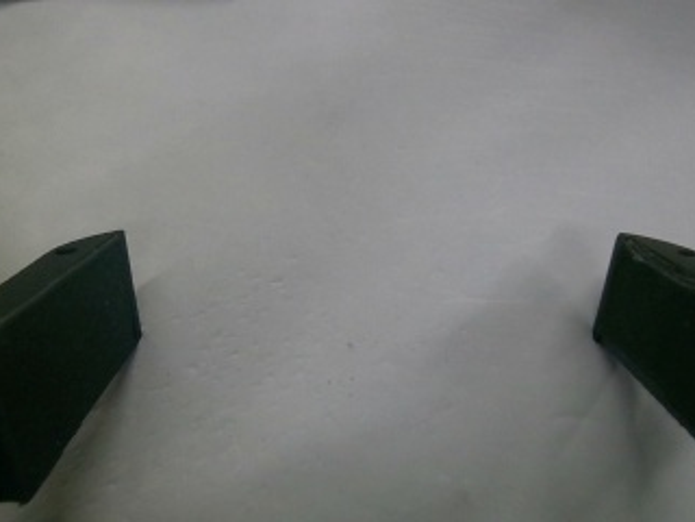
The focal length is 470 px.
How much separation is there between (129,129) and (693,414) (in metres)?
0.12

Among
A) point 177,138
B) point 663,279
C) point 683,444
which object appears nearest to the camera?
point 663,279

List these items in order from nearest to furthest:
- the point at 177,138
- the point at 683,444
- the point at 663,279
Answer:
the point at 663,279, the point at 683,444, the point at 177,138

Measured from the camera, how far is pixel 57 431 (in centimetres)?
6.4

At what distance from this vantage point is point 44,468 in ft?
0.20

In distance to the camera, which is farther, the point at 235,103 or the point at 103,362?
the point at 235,103

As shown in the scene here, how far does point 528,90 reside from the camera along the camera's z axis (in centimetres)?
12.6

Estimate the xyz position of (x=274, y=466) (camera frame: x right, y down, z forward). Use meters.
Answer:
(-0.013, 0.038, 0.086)

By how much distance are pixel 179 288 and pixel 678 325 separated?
0.09 m

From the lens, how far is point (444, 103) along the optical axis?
12.3 cm

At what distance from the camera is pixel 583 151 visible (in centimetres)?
11.9

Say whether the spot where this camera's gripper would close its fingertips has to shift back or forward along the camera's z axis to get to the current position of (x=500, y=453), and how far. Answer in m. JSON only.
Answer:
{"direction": "back", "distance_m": 0.022}

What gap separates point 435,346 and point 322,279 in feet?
0.09

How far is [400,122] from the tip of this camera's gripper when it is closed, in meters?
0.04

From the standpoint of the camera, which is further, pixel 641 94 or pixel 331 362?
pixel 641 94

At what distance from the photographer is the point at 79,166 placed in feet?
0.36

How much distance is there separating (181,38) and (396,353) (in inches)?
4.02

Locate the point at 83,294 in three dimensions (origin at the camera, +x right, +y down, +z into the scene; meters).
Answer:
(-0.040, 0.005, 0.070)

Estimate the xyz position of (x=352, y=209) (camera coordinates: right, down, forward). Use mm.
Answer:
(1, -12, 109)

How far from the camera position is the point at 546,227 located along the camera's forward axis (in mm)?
109

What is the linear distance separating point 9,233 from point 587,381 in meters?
0.13

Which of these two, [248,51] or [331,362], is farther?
[248,51]

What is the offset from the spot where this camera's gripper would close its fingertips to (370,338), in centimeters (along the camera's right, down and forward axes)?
(-0.3, 1.4, -1.5)

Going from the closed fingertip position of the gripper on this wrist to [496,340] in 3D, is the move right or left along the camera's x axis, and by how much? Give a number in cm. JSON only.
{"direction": "right", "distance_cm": 2.3}

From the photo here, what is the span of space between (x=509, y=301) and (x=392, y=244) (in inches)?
1.10

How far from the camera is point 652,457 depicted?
0.296 ft

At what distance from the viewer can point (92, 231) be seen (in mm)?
104
